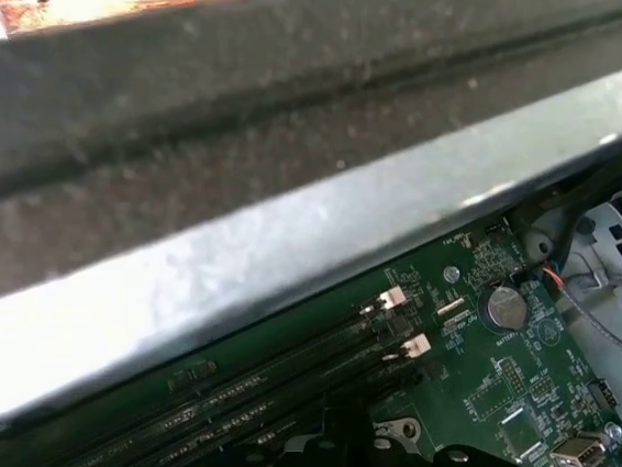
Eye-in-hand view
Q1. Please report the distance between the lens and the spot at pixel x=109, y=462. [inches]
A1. Approximately 6 in

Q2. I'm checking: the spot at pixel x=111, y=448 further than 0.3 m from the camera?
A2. No

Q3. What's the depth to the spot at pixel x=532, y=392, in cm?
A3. Approximately 19 cm

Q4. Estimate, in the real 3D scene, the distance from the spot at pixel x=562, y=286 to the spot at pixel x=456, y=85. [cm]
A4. Approximately 18 cm

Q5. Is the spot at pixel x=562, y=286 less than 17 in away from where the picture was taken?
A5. Yes

